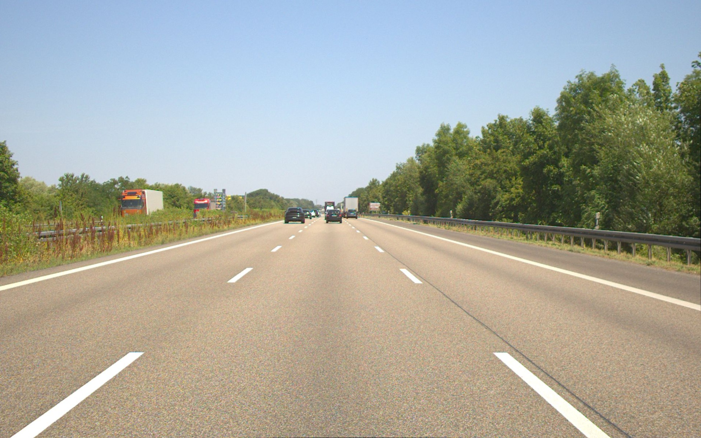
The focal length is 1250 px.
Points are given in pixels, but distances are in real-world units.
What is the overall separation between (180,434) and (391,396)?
228cm

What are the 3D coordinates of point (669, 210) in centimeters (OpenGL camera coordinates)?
(1162, 15, -4534)

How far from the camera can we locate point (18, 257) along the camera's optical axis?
96.5 feet

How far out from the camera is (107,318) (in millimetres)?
17241

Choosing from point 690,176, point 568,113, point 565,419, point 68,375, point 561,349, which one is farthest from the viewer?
point 568,113

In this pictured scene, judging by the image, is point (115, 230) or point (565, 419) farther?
point (115, 230)

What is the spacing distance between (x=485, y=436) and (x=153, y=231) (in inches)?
1637

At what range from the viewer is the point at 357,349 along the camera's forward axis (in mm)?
13690

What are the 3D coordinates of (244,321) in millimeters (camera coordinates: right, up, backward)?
(-1396, -1428, -16902)

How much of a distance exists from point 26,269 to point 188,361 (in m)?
16.6

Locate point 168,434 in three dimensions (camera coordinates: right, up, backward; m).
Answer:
(-1.22, -1.49, -8.51)

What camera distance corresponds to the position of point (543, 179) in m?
75.4

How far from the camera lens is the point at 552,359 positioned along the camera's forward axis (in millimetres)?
12826

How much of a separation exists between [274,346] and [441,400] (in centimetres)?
417

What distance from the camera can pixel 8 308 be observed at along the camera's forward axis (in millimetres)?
18631

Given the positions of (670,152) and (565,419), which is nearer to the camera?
(565,419)

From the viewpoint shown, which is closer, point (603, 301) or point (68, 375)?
point (68, 375)

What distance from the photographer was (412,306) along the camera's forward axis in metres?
19.7

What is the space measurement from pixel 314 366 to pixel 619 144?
1706 inches

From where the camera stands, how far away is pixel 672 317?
1809cm

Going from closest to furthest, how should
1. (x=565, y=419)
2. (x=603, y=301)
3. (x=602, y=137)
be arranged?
(x=565, y=419) < (x=603, y=301) < (x=602, y=137)

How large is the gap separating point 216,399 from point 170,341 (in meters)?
4.18

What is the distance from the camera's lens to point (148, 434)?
8.54m
